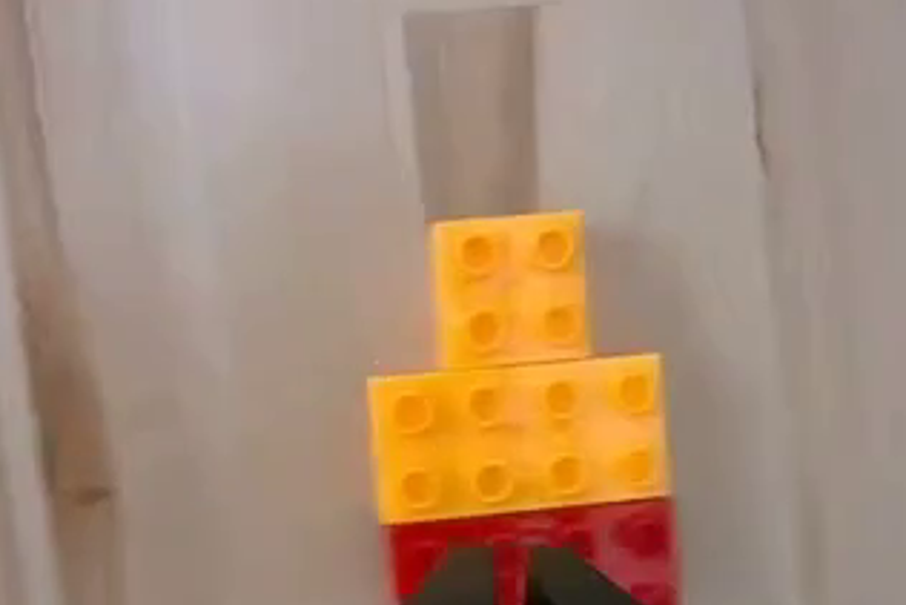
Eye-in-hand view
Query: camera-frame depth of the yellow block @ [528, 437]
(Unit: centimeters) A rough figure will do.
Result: 20 centimeters
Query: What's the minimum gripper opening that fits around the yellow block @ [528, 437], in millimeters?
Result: 30 millimeters
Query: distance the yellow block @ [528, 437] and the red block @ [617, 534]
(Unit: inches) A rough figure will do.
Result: 1 inch
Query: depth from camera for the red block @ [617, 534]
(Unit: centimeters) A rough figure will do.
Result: 20 centimeters
